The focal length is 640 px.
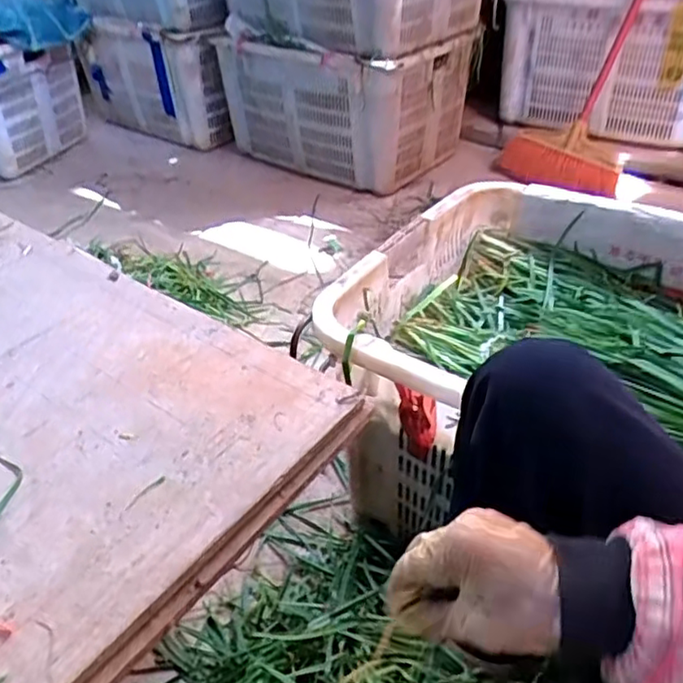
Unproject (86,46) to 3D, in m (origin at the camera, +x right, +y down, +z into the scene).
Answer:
(-0.757, -0.876, 1.894)

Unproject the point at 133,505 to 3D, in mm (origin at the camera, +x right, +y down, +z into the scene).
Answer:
(-153, 121, 469)

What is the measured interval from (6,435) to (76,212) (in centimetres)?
124.7

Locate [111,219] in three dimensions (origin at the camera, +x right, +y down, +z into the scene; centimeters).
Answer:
(-56.7, -30.0, 157.3)

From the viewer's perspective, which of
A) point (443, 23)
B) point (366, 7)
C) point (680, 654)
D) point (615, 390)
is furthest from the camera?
point (443, 23)

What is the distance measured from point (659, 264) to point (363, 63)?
32.39 inches

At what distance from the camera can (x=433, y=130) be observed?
1.67 m

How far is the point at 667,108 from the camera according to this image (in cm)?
168.8

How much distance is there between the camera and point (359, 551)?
84.7 centimetres

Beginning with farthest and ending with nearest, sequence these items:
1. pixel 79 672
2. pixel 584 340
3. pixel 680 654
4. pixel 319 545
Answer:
pixel 319 545 → pixel 584 340 → pixel 79 672 → pixel 680 654

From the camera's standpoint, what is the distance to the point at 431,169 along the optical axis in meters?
1.67

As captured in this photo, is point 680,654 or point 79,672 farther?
point 79,672

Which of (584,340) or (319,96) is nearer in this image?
(584,340)

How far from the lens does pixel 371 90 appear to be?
139.8 centimetres

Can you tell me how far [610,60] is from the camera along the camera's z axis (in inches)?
66.85

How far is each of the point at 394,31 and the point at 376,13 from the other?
92mm

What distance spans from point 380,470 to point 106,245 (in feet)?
3.27

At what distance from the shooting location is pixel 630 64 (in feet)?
5.88

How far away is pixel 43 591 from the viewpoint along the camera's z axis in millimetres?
419

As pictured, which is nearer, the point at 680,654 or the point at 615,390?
the point at 680,654

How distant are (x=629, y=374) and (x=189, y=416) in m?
0.45

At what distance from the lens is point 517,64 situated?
1551 millimetres

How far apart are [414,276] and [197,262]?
2.403ft
